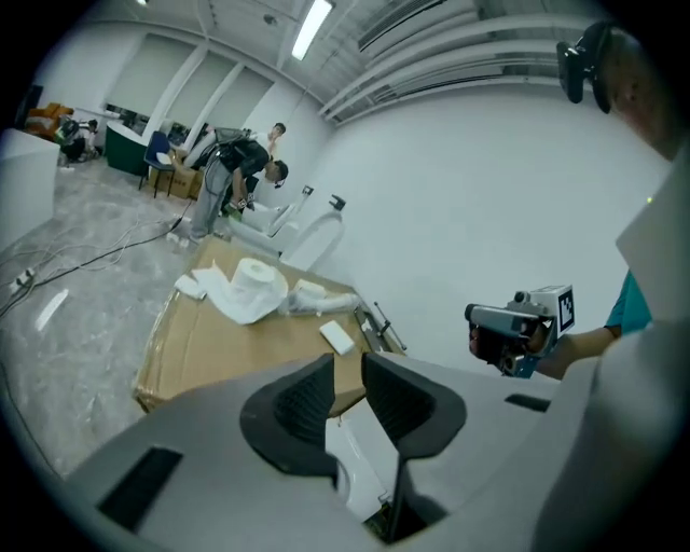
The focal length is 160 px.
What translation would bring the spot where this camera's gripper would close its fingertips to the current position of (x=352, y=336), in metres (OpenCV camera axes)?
(0.011, 0.179, 0.475)

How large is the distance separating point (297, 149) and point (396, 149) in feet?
8.270

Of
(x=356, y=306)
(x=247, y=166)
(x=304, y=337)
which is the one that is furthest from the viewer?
(x=247, y=166)

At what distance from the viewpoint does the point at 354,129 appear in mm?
2058

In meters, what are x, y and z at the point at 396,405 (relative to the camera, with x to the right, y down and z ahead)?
(0.027, 0.072, 0.073)

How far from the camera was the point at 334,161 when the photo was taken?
209.9cm

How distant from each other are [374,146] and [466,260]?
1.570 m

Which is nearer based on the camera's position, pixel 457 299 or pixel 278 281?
pixel 278 281

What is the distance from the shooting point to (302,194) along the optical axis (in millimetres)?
2587

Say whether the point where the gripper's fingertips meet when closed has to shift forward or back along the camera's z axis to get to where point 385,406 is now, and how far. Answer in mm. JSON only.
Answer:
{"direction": "back", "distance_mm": 28}

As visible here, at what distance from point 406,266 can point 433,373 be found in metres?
0.800

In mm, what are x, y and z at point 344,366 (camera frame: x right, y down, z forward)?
(-7, 260, 428)

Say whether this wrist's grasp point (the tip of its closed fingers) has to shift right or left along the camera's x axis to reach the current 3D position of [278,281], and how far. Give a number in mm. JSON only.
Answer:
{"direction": "left", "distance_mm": 197}

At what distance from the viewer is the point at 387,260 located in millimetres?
923

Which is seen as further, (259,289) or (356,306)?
(356,306)

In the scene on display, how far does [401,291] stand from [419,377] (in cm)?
76.5

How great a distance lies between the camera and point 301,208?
2408 millimetres

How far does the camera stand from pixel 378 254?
3.227ft

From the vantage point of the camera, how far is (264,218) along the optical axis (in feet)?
7.522

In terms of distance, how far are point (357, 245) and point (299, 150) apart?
116.59 inches

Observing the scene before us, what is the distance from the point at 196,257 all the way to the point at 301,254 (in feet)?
2.209

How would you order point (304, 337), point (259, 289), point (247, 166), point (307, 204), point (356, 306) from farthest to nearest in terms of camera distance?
point (307, 204)
point (247, 166)
point (356, 306)
point (304, 337)
point (259, 289)

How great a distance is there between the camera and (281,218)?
1634mm

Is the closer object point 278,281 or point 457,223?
point 278,281

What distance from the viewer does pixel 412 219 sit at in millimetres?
876

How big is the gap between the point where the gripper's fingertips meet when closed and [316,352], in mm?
359

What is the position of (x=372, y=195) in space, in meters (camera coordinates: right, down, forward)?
(0.203, -0.632, 1.214)
